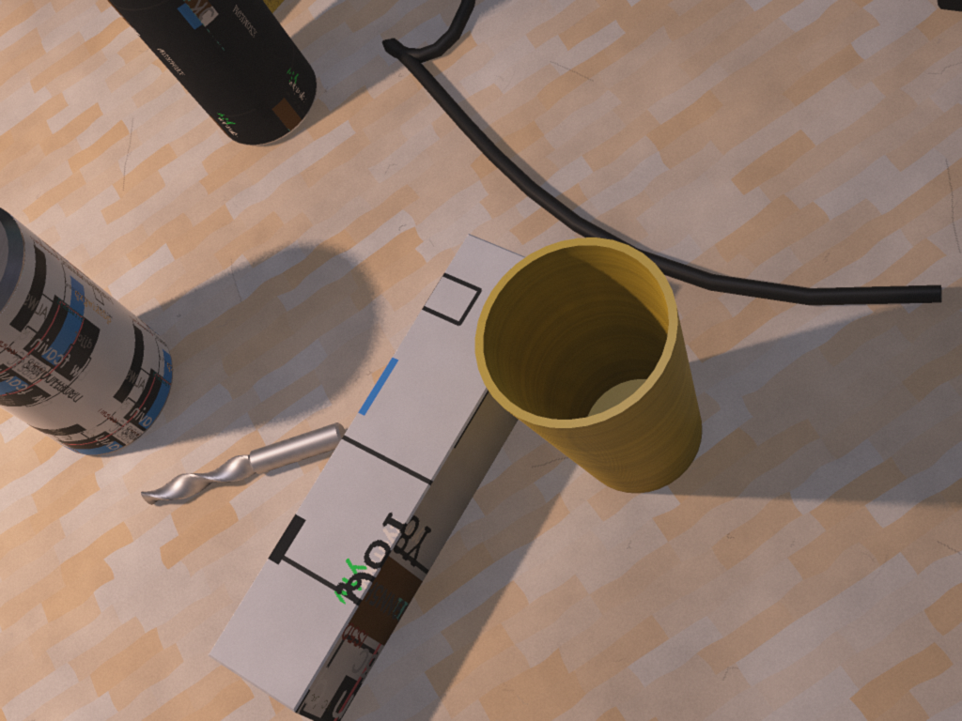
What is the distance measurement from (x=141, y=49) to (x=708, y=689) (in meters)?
0.444

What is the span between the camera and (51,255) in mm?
579

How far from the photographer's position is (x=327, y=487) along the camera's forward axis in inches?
22.21

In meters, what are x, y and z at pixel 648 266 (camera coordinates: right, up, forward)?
(0.057, 0.032, 0.488)

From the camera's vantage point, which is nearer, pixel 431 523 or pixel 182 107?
pixel 431 523

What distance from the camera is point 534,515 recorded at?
572 mm

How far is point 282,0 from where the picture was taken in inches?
28.63

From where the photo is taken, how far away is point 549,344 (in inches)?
21.18

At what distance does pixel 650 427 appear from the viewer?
0.496 m

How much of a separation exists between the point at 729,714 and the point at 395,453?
6.21 inches

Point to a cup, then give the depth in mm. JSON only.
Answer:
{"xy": [593, 358], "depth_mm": 559}

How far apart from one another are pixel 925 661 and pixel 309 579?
226mm

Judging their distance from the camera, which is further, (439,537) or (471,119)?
(471,119)

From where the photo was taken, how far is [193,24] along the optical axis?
2.009 feet

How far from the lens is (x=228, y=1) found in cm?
61.9

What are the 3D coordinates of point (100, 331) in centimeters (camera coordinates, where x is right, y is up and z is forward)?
(-15.8, 1.2, 60.0)

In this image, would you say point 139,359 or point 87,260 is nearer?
point 139,359

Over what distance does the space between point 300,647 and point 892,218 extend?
28.5 cm
